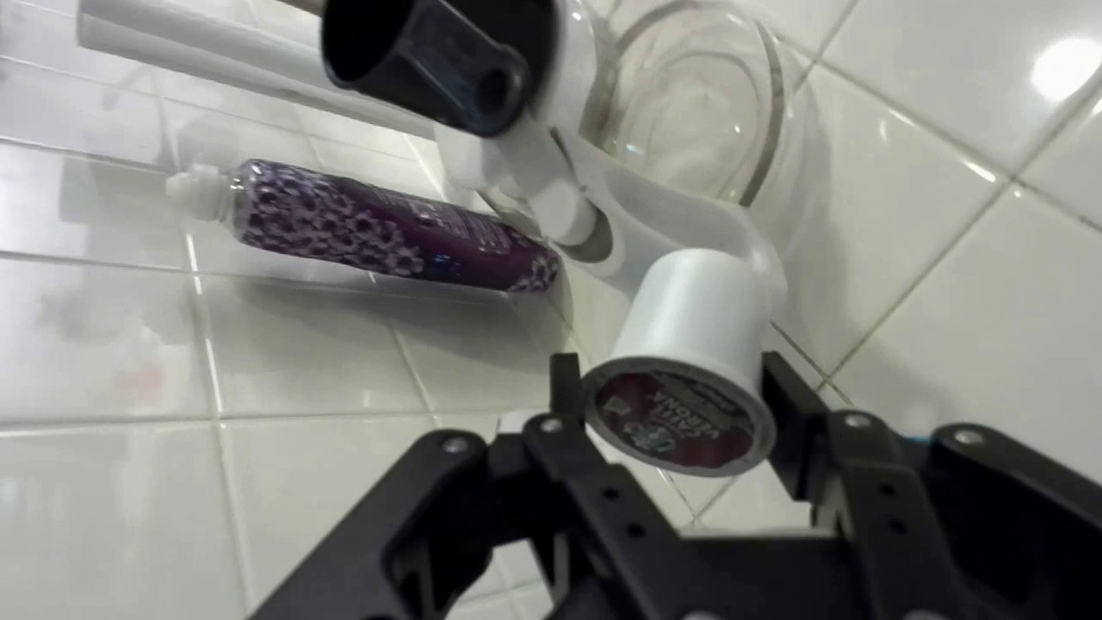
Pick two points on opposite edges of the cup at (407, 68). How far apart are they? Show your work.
Physical size ≈ 8.5 cm
Edge pixels: (325, 68), (547, 68)
Size in the image = 547 − 325 = 222 px
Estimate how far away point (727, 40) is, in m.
0.349
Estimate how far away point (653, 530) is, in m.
0.088
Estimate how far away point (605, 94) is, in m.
0.396
